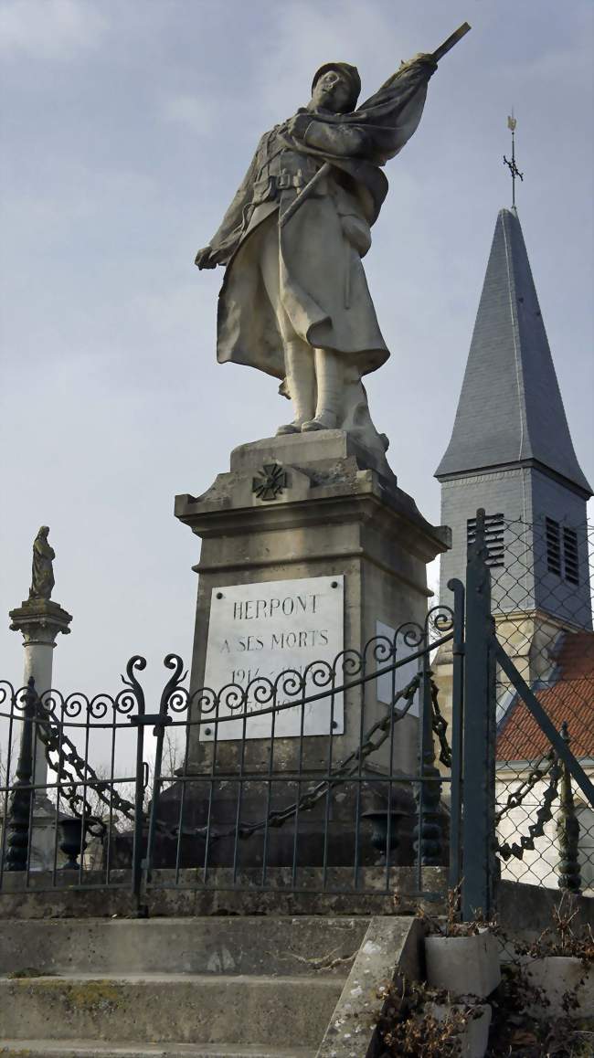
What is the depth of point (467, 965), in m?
4.992
